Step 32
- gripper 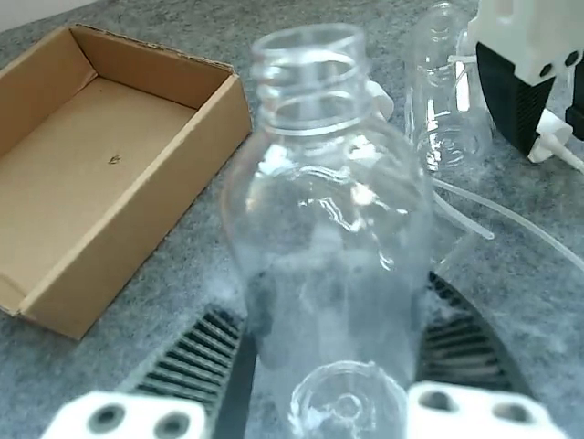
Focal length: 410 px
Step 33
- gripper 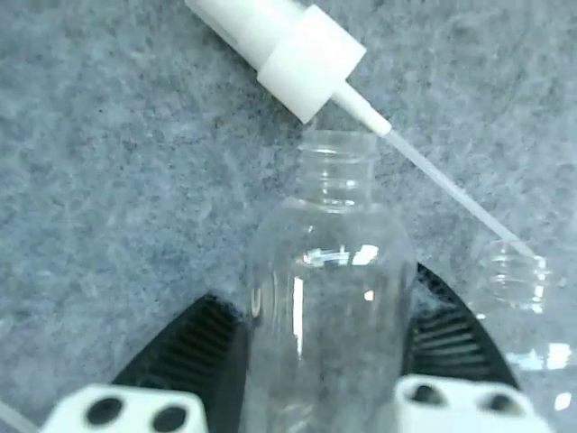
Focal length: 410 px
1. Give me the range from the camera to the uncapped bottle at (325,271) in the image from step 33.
113mm
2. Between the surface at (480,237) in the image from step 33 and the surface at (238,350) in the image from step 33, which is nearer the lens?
The surface at (238,350) in the image from step 33
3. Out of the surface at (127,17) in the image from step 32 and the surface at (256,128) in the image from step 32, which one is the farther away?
The surface at (127,17) in the image from step 32
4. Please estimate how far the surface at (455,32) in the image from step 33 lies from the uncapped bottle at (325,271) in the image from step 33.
79mm
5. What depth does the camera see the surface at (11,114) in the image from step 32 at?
274mm
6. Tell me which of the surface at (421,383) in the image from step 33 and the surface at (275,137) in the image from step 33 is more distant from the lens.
The surface at (275,137) in the image from step 33
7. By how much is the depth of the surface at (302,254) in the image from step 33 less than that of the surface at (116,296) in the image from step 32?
97mm
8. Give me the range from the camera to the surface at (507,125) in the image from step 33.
127mm
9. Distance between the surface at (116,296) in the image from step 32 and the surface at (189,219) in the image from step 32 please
54mm
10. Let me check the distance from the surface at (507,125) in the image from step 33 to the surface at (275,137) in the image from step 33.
73mm
